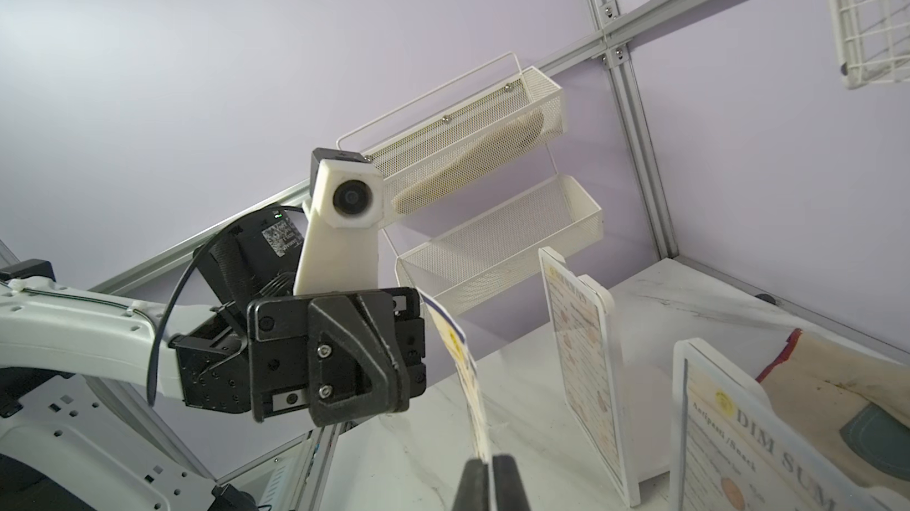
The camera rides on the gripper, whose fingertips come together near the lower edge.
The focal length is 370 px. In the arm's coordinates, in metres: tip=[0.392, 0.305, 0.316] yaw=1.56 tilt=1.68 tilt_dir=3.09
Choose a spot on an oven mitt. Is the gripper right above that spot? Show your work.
Oven mitt: pixel (882, 412)
Spot straight below the gripper: below the picture
Offset right in the picture ≈ 0.276 m
Offset up in the picture ≈ 0.203 m
Picture right, in the arm's axes = (cos(yaw), sin(yaw)) = (cos(1.56), sin(1.56)) = (0.011, 1.000)
Picture up, in the arm's axes = (-sin(yaw), cos(yaw)) = (-1.000, 0.011)
Move = offset right × picture right + offset up × picture up = 0.276 × (0.011, 1.000) + 0.203 × (-1.000, 0.011) = (-0.200, 0.278) m
Goal = tip + move = (0.392, 0.305) + (-0.200, 0.278) = (0.192, 0.583) m
Length of the move = √((-0.200)² + 0.278²) = 0.342 m
Lined up (within 0.02 m)? 0.342 ≥ 0.02, so no
